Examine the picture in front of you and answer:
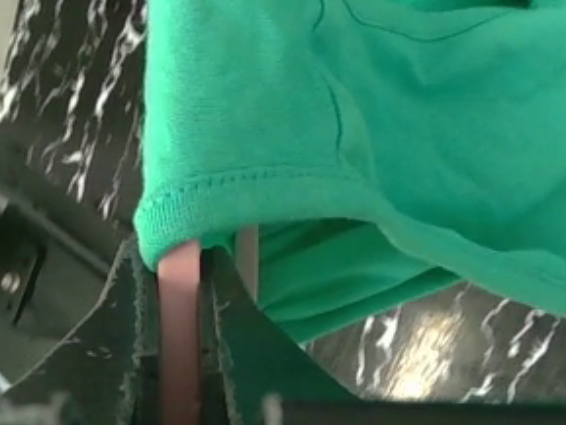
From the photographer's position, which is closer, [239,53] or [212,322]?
[212,322]

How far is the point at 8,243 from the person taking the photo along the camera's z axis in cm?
61.2

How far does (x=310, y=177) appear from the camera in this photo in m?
0.139

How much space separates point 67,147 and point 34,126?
0.052m

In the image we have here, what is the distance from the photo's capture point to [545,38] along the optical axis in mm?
298

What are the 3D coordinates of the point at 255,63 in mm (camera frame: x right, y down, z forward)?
(-5, -28, 142)

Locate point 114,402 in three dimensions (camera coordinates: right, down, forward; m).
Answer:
(-0.016, 0.018, 0.073)

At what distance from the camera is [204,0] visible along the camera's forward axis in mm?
140

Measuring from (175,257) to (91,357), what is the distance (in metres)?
0.036

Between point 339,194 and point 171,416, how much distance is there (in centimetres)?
5.7

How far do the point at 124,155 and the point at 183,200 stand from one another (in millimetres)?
447

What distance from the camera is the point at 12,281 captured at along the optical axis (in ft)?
1.989

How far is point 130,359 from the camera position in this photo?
0.087 metres

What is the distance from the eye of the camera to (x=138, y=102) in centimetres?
55.5

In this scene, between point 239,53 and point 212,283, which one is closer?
point 212,283

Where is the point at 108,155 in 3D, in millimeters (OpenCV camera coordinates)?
(-132, -43, 567)

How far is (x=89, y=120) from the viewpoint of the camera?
584mm

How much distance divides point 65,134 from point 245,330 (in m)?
0.535

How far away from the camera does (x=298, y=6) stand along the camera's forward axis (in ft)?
0.511
